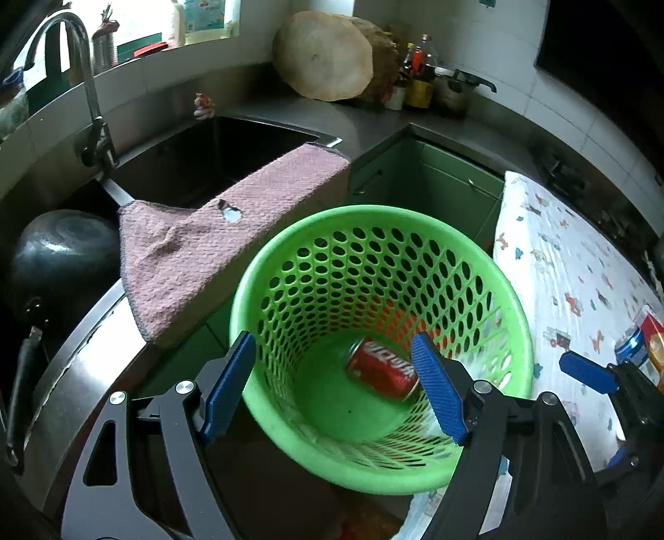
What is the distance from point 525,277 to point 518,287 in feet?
0.060

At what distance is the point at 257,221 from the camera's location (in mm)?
280

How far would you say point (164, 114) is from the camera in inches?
18.16

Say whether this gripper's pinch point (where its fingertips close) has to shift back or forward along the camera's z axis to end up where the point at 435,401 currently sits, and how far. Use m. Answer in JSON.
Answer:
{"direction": "back", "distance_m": 0.046}

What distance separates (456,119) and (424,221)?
0.796 m

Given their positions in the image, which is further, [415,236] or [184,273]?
[415,236]

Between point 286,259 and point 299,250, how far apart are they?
2.3 cm

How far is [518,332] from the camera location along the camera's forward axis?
194mm

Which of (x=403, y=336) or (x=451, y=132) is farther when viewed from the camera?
(x=451, y=132)

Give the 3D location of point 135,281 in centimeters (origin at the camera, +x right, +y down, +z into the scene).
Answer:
(-20.7, 1.4, 20.8)

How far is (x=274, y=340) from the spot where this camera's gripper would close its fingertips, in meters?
0.134

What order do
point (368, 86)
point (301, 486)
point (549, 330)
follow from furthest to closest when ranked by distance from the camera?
point (368, 86) > point (301, 486) > point (549, 330)

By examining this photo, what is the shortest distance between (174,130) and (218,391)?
2.161 ft

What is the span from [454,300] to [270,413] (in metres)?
0.249

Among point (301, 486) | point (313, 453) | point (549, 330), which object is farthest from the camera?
point (301, 486)

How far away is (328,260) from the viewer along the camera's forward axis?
0.969 feet

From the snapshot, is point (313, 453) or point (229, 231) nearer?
point (313, 453)

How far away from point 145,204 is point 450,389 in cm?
40.3

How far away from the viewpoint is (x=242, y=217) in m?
0.285

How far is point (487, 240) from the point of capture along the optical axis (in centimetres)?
71.4

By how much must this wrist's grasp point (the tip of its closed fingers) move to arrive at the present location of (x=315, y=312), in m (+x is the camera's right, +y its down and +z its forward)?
(-0.025, 0.026, 0.217)

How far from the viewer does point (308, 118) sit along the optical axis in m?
0.539

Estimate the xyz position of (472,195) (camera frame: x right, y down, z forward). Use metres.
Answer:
(0.406, -0.214, 0.656)

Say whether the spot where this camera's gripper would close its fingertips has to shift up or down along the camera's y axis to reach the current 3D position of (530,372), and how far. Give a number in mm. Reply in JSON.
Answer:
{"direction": "down", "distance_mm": 56}

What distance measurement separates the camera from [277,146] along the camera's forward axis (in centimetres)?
51.3

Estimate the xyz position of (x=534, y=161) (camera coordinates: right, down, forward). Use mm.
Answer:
(726, -386, 657)

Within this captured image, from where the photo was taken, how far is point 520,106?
71.2 centimetres
